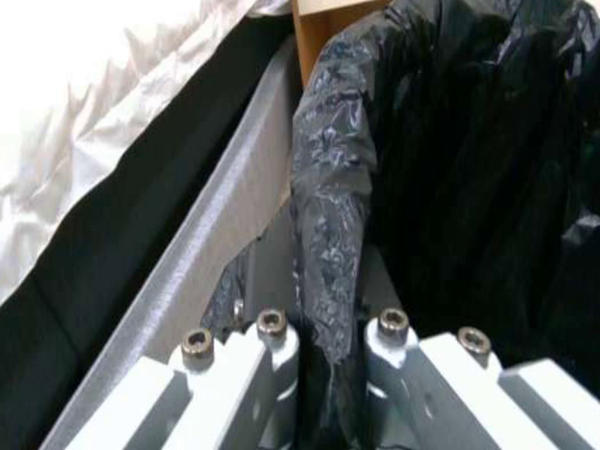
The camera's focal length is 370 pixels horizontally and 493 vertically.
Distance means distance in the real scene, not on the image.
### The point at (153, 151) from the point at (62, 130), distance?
17.7 cm

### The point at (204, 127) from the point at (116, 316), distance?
29.0 cm

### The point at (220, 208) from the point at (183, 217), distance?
5.7 cm

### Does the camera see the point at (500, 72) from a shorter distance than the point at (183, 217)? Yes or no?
yes

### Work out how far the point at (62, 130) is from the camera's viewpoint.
32.5 cm

